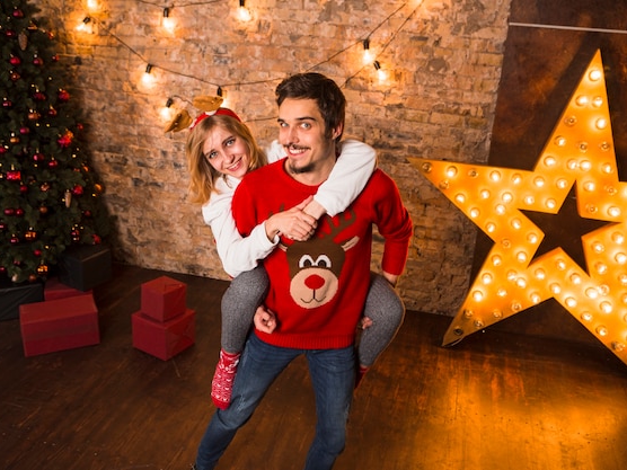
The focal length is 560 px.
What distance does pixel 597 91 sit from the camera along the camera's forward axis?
10.3ft

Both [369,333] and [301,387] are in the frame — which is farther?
[301,387]

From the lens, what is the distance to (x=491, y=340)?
3.99m

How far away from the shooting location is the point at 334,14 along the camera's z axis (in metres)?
3.81

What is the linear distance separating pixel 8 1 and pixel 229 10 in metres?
1.44

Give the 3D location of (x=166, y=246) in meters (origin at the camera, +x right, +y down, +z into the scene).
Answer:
(-1.24, 0.09, 4.75)

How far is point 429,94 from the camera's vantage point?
12.6 ft

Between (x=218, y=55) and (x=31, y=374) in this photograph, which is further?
(x=218, y=55)

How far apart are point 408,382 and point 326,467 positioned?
122 cm

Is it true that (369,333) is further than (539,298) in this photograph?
No

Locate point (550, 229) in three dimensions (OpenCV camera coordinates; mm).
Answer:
(1621, -38, 3826)

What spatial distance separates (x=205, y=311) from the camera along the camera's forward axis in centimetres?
415

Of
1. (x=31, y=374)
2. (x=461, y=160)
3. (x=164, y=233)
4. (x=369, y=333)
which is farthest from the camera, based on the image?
(x=164, y=233)

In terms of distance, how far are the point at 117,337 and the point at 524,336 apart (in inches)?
112

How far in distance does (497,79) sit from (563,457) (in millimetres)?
2311

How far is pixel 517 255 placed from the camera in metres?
3.49

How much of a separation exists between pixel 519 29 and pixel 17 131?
337 cm

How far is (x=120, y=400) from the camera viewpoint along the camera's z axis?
10.1ft

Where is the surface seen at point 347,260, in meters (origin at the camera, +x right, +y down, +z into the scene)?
(0.13, 0.09, 2.05)

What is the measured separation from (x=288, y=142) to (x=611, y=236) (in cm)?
239

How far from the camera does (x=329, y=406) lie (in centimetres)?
219

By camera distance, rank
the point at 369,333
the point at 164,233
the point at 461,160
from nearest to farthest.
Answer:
the point at 369,333 → the point at 461,160 → the point at 164,233

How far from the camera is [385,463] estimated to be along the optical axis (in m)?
2.75
